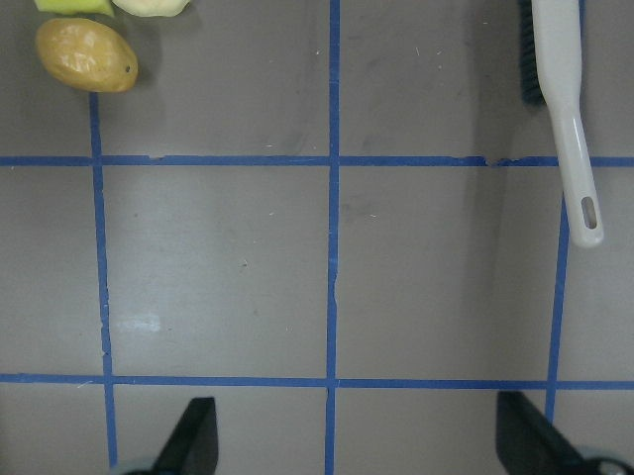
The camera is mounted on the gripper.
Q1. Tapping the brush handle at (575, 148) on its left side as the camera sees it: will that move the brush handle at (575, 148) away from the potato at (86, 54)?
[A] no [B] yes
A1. [B]

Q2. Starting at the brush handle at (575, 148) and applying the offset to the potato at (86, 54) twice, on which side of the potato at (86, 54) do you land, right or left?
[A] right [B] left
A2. [B]

